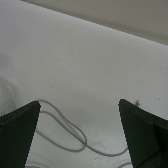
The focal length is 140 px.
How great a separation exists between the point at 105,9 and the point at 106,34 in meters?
0.107

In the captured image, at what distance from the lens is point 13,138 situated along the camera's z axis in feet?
0.307

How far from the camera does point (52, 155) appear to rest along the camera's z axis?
0.312 metres

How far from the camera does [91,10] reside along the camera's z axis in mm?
605

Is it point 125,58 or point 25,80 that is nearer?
point 25,80

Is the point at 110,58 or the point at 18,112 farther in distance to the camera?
the point at 110,58

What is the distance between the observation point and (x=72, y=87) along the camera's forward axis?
1.376ft

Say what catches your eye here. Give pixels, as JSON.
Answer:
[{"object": "small plug", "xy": [137, 103]}]

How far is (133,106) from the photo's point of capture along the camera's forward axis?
11.7cm

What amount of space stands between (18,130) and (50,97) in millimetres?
300

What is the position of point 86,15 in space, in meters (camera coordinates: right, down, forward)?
(0.010, -0.314, 0.634)

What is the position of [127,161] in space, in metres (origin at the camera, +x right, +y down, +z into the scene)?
(0.099, 0.176, 0.312)

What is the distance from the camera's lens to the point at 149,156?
0.269 ft

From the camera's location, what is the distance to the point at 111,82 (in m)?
0.436

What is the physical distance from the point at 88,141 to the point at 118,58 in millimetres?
305

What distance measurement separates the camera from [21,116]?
0.350ft

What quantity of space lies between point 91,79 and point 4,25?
45.6cm

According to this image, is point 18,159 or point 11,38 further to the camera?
point 11,38
